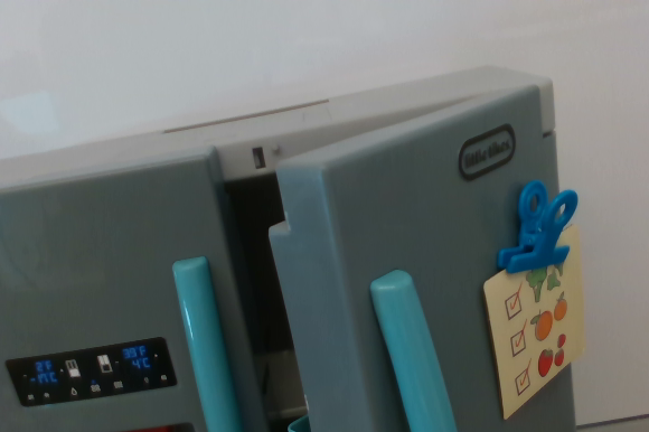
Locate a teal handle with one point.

(x=213, y=382)

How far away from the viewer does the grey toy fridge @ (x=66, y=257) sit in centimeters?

It's roughly 34.6 centimetres from the lens.

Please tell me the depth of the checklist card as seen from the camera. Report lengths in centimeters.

Around 34.3 centimetres.

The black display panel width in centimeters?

Probably around 2.7 centimetres.

